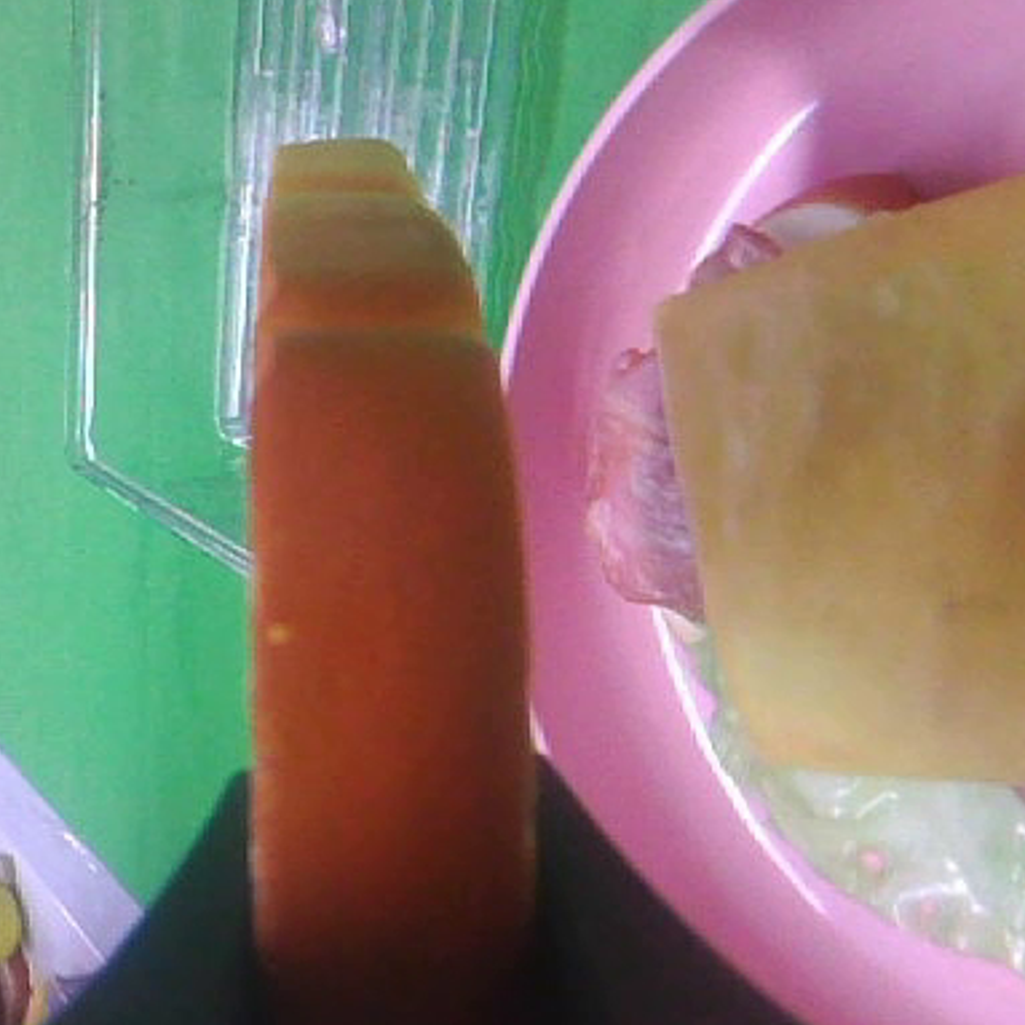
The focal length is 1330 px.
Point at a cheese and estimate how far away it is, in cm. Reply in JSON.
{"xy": [908, 416], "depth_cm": 18.9}
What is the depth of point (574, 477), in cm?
28.4
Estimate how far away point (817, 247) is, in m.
0.201
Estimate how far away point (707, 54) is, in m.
0.234
